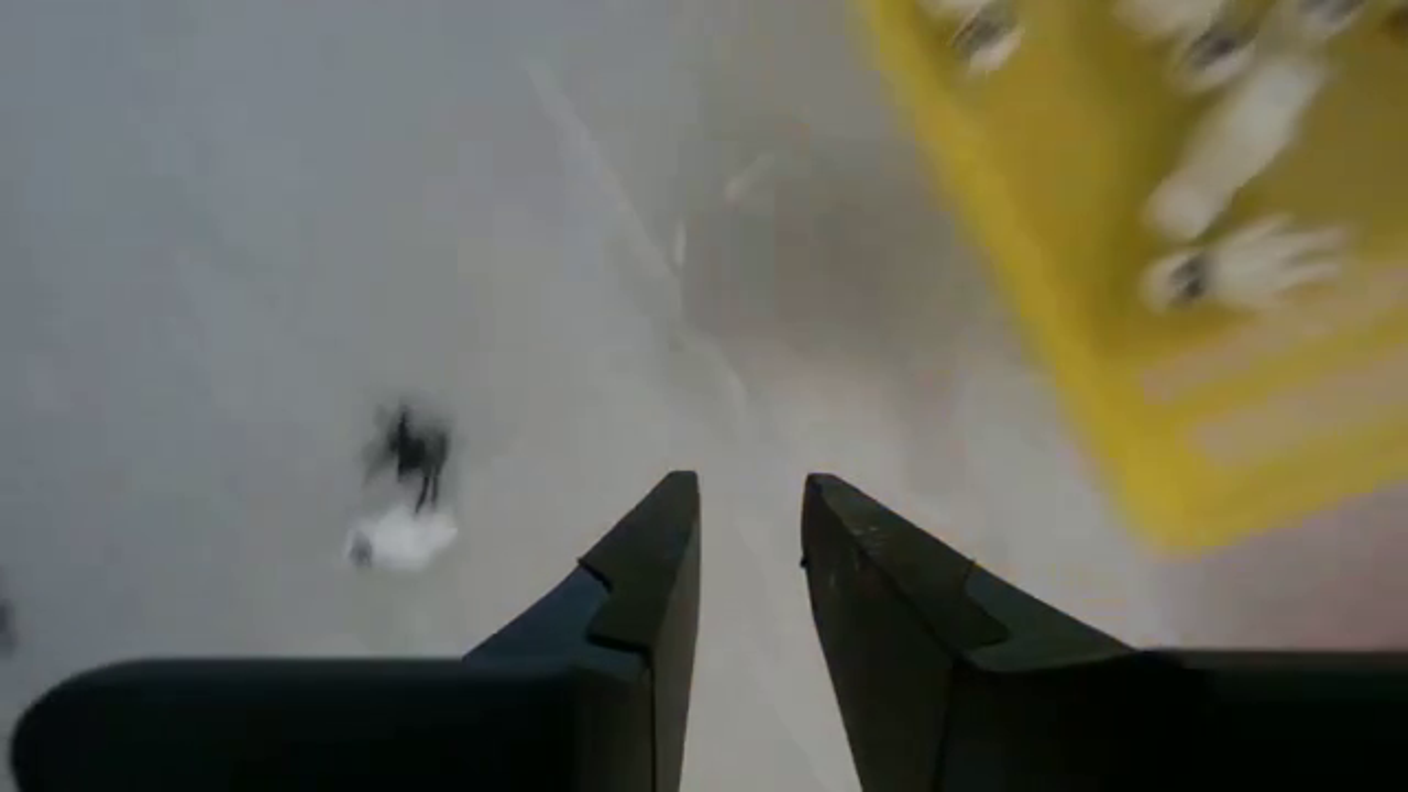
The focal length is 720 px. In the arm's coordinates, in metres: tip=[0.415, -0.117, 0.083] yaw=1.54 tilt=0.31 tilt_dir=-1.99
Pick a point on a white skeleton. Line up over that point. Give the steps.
White skeleton: at (1268, 260)
Where the gripper would land: (831, 397)
Offset right in the image ≈ 0.087 m
Offset up in the image ≈ 0.037 m
Image right, in the arm's axes = (cos(yaw), sin(yaw)) = (cos(1.54), sin(1.54)) = (0.031, 1.000)
Image up, in the arm's axes = (-sin(yaw), cos(yaw)) = (-1.000, 0.031)
Move = offset right · image right + offset up · image up = 0.087 · (0.031, 1.000) + 0.037 · (-1.000, 0.031) = (-0.034, 0.088) m
New position = tip + move = (0.415, -0.117) + (-0.034, 0.088) = (0.381, -0.029) m
Distance to move = √((-0.034)² + 0.088²) = 0.094 m
Lined up before moving (within 0.02 m)? 0.094 ≥ 0.02, so no
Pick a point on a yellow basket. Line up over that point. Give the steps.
Yellow basket: at (1239, 410)
Where the gripper would land: (831, 397)
Offset right in the image ≈ 0.079 m
Offset up in the image ≈ 0.010 m
Image right, in the arm's axes = (cos(yaw), sin(yaw)) = (cos(1.54), sin(1.54)) = (0.031, 1.000)
Image up, in the arm's axes = (-sin(yaw), cos(yaw)) = (-1.000, 0.031)
Move = offset right · image right + offset up · image up = 0.079 · (0.031, 1.000) + 0.010 · (-1.000, 0.031) = (-0.008, 0.079) m
New position = tip + move = (0.415, -0.117) + (-0.008, 0.079) = (0.407, -0.038) m
Distance to move = √((-0.008)² + 0.079²) = 0.079 m
Lined up before moving (within 0.02 m)? 0.079 ≥ 0.02, so no
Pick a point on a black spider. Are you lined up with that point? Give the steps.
Black spider: at (412, 443)
Where the gripper would land: (831, 397)
Offset right in the image ≈ -0.123 m
Offset up in the image ≈ -0.022 m
Image right, in the arm's axes = (cos(yaw), sin(yaw)) = (cos(1.54), sin(1.54)) = (0.031, 1.000)
Image up, in the arm's axes = (-sin(yaw), cos(yaw)) = (-1.000, 0.031)
Move = offset right · image right + offset up · image up = -0.123 · (0.031, 1.000) + (-0.022) · (-1.000, 0.031) = (0.018, -0.124) m
New position = tip + move = (0.415, -0.117) + (0.018, -0.124) = (0.433, -0.241) m
Distance to move = √(0.018² + (-0.124)²) = 0.125 m
Lined up (within 0.02 m)? 0.125 ≥ 0.02, so no
